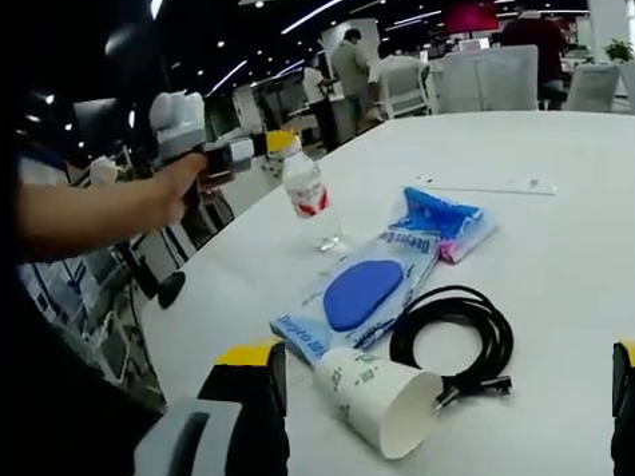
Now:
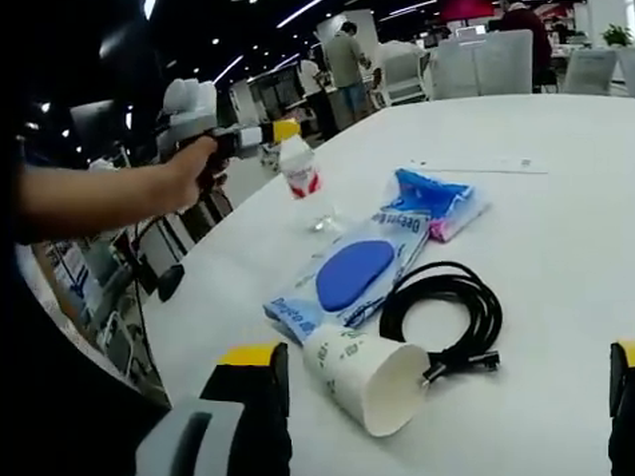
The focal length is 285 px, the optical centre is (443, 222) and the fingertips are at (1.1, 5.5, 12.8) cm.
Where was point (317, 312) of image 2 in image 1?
[325, 331]
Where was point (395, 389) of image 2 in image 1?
[408, 413]
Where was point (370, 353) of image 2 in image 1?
[386, 380]
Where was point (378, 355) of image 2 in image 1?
[394, 383]
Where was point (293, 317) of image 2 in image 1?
[301, 336]
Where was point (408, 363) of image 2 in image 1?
[423, 388]
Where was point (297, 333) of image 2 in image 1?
[305, 353]
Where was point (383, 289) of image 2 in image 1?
[392, 310]
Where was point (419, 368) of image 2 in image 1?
[432, 392]
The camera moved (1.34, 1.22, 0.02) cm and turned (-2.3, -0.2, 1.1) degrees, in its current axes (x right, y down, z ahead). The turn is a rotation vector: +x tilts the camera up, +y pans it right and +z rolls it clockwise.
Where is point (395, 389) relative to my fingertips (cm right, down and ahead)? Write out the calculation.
In image 1: (408, 413)
Lens distortion: too large to triangulate
Depth ≈ 17.3 cm
Right of the camera ≈ -3.4 cm
Down from the camera ≈ 11.8 cm
From the fingertips = (right, down, depth) − fingertips = (-3.4, 11.8, 17.3) − (1.1, 5.5, 12.8) = (-4.5, 6.3, 4.5) cm
Between the fingers? no
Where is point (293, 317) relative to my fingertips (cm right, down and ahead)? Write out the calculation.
In image 1: (301, 336)
Lens distortion: too large to triangulate
Depth ≈ 25.8 cm
Right of the camera ≈ -15.9 cm
Down from the camera ≈ 10.1 cm
From the fingertips = (right, down, depth) − fingertips = (-15.9, 10.1, 25.8) − (1.1, 5.5, 12.8) = (-17.0, 4.6, 13.0) cm
Between the fingers? no
